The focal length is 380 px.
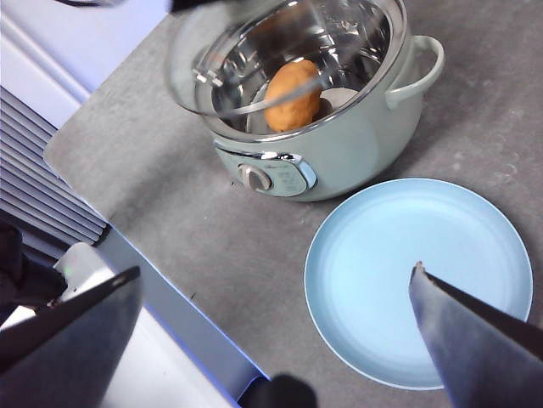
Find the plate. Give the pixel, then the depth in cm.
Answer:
[373,272], 39.0 cm

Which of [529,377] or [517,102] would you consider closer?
[529,377]

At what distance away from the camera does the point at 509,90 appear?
1.421 ft

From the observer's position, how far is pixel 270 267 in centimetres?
44.6

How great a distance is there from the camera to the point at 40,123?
1.346 meters

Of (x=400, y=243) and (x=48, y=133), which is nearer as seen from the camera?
(x=400, y=243)

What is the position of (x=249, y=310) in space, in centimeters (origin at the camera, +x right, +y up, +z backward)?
(-3.3, -12.1, -43.0)

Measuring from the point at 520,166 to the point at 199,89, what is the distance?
0.355 metres

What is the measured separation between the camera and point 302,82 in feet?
1.389

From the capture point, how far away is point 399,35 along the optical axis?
1.153 feet

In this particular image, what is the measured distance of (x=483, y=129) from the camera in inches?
16.68

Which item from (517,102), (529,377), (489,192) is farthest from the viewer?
(517,102)

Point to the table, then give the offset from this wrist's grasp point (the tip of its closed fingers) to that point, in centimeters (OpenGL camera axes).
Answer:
(475, 111), offset (22.4, 12.9, -30.4)

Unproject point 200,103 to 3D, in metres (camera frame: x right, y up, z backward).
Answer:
(-0.088, 0.113, -0.434)

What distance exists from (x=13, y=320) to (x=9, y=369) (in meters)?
0.601

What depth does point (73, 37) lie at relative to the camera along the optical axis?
124.2 cm

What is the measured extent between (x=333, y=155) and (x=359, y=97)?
0.060m

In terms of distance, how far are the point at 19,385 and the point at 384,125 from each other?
1.155 ft

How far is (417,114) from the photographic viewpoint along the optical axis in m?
0.411
